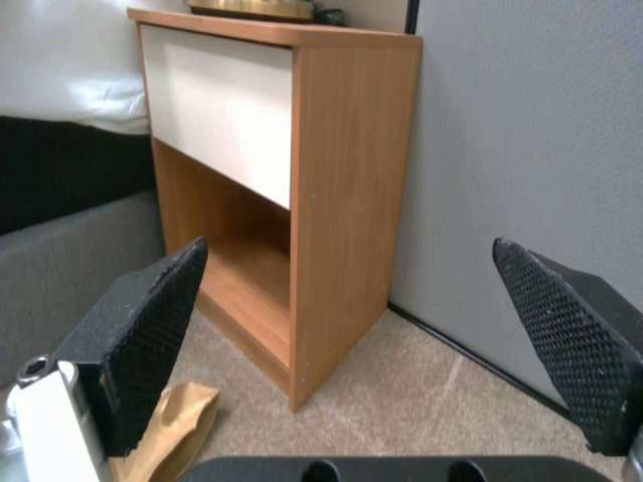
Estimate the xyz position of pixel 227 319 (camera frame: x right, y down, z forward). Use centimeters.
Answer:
(-19.0, 11.6, 64.9)

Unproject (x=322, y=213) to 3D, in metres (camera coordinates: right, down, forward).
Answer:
(-0.002, -0.031, 0.486)

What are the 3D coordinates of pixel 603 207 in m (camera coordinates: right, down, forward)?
(0.402, -0.037, 0.472)

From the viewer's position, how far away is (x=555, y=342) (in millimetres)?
92

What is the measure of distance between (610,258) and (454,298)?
10.07 inches

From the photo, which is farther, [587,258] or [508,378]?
[508,378]

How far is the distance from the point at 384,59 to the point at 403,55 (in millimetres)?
58

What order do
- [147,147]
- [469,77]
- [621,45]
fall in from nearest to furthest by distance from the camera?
[621,45]
[469,77]
[147,147]

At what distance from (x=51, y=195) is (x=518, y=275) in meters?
0.71

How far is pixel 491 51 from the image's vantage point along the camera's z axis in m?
0.50

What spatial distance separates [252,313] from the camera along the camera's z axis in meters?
0.65

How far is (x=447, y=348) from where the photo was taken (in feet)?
2.35

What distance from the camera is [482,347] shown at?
66.9 centimetres

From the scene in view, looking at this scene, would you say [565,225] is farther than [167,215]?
No

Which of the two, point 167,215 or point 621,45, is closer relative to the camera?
point 621,45

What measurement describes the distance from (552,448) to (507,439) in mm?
78

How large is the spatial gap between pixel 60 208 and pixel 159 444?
0.37m

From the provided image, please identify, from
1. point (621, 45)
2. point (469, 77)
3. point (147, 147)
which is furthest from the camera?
point (147, 147)

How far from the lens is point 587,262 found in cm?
50.6

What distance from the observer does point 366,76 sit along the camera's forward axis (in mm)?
480

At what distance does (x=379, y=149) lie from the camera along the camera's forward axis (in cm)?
56.2

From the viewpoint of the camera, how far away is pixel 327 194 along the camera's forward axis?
1.582ft

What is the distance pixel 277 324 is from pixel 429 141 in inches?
15.16
